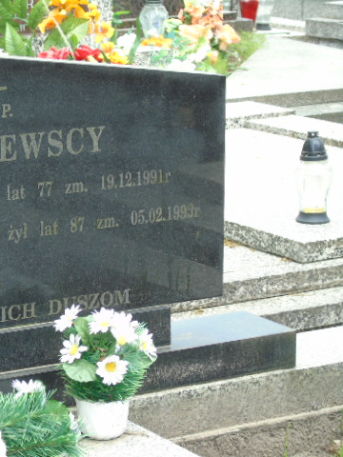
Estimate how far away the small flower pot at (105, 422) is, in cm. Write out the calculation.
Edge pixels: (76, 411), (129, 411)
True span ≈ 10.5 cm
Span in the image = 129 - 76 = 53 px
Focal length ≈ 1900 px
Depth = focal length · true span / span in the image = 1900 · 10.5 / 53 = 376.4 cm
